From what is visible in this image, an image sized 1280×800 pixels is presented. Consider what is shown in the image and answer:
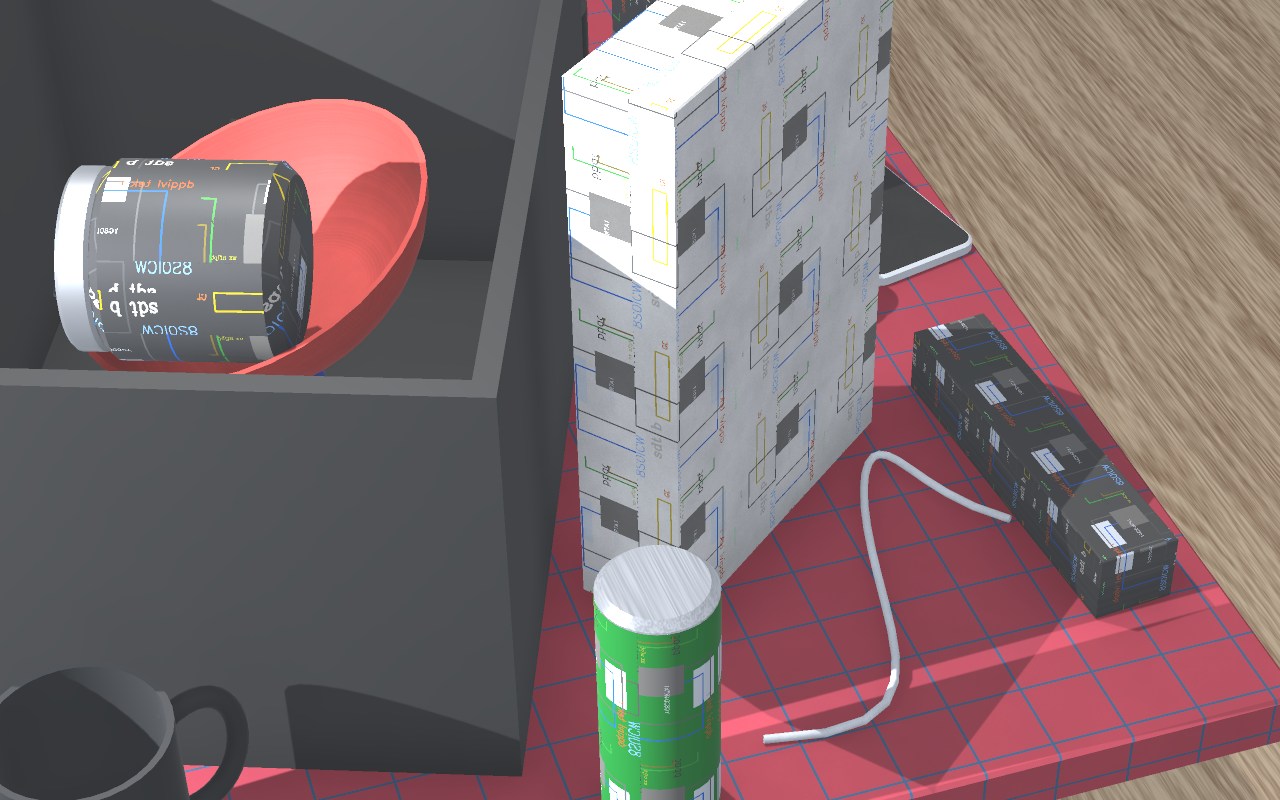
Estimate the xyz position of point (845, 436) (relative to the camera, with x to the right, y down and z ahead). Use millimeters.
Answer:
(106, 19, 1318)

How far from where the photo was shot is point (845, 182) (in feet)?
3.961

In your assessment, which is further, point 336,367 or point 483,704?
point 336,367

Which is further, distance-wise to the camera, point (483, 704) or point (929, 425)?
point (929, 425)

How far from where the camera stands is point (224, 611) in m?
1.099

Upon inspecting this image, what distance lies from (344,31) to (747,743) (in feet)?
1.494

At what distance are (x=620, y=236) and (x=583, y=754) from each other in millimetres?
242

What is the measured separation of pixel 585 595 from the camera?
124.4cm

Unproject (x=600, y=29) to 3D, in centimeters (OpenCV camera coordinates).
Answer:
(-2.6, -24.0, 165.7)

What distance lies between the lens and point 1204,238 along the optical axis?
2.523m

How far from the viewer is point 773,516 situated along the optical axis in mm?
1273

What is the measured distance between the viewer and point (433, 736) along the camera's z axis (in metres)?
1.140

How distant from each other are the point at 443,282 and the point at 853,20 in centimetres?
36.9

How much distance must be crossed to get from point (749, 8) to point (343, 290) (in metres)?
0.243

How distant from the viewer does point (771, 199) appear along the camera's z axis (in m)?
1.144

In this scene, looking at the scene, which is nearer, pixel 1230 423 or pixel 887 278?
pixel 887 278

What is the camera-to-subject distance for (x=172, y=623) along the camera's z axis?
3.626 ft
